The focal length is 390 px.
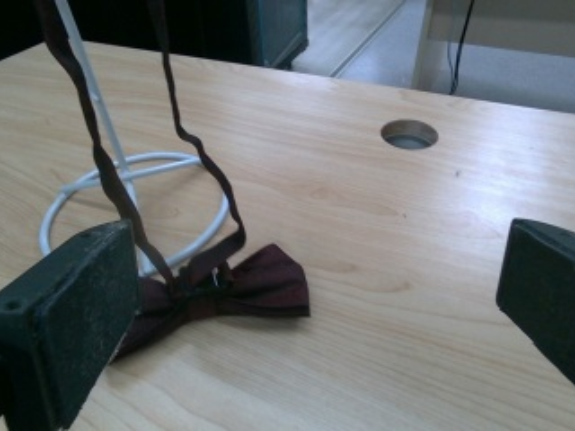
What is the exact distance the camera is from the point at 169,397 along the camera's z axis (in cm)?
19.1

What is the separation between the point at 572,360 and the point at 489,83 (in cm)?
206.5

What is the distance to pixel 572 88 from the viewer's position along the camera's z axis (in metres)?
1.74

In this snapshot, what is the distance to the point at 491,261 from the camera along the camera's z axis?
9.45 inches

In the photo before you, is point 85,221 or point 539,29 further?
point 539,29

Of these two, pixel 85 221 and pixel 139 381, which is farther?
pixel 85 221

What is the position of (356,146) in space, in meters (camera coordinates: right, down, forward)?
(0.059, -0.059, 0.332)

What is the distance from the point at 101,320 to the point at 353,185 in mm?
241

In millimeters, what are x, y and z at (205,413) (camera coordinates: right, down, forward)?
(-39, 94, 185)

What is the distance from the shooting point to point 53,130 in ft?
1.24

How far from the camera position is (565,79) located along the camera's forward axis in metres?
1.79

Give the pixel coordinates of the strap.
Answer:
[99,151]

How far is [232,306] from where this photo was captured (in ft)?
0.71

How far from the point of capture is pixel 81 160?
33.4 centimetres

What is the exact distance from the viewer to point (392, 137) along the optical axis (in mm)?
357

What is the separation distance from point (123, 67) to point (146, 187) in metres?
0.25

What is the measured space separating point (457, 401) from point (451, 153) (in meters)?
0.20

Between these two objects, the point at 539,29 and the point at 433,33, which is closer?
the point at 539,29
